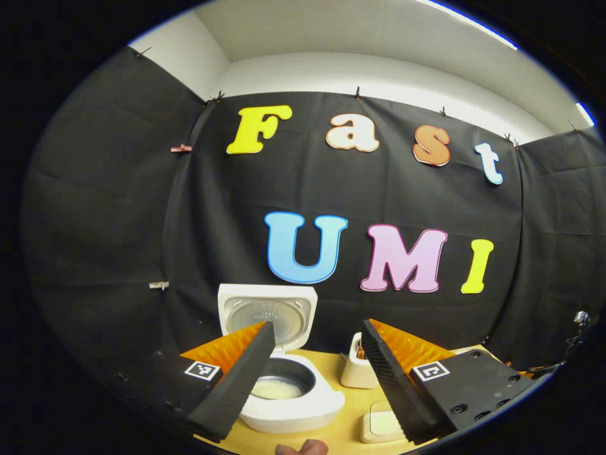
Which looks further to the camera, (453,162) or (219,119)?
(219,119)

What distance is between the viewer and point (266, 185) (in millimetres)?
815

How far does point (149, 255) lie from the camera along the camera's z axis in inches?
28.41

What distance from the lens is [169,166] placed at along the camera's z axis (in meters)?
0.782

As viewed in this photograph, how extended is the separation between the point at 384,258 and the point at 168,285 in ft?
3.311

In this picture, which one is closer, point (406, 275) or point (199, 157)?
point (406, 275)

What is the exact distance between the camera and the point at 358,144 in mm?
788

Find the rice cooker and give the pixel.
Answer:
(283, 392)

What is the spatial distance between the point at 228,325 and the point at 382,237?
0.637m

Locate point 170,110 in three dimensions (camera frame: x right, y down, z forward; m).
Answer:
(-0.664, -0.652, 0.670)

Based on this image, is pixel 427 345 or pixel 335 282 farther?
pixel 335 282

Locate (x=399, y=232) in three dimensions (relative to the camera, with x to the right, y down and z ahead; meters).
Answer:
(0.379, 0.020, 0.733)

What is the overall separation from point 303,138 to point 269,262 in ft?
2.035

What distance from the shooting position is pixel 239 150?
2.749ft

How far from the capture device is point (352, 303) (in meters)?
0.747

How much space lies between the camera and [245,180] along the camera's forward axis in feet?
2.705

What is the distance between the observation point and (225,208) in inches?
32.62

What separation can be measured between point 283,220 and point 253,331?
2.261 ft
